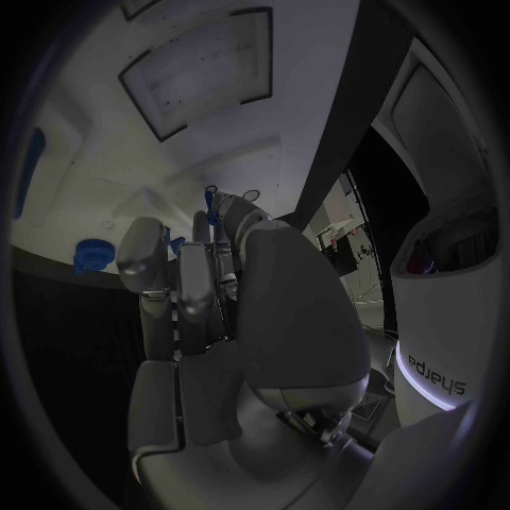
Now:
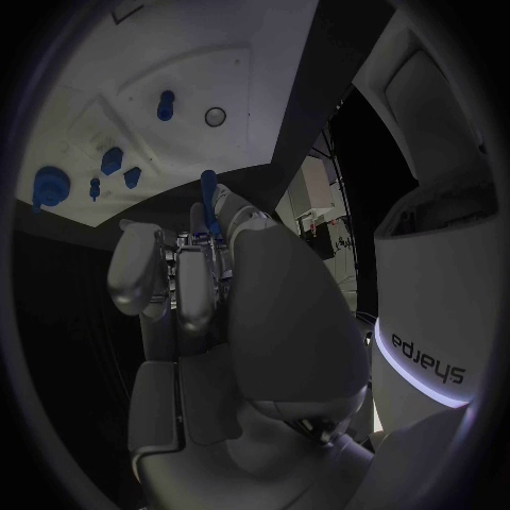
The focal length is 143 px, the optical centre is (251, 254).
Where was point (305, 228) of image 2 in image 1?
[326, 244]
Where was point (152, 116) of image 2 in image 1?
[197, 203]
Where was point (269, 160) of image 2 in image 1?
[293, 210]
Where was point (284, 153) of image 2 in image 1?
[306, 202]
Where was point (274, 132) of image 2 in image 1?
[298, 191]
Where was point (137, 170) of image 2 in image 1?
[181, 239]
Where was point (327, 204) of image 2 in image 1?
[346, 217]
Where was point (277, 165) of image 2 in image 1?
[300, 211]
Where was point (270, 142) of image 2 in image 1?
[294, 198]
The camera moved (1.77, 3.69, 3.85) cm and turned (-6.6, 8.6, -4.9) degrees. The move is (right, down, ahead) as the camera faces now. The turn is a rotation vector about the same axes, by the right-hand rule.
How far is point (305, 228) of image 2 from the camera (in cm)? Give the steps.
Match in image 1: (326, 244)
Lens distortion: too large to triangulate
Depth by eye ≈ 175.3 cm
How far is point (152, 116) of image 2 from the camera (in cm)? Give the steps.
Match in image 1: (197, 203)
Lens distortion: too large to triangulate
Depth by eye ≈ 9.0 cm
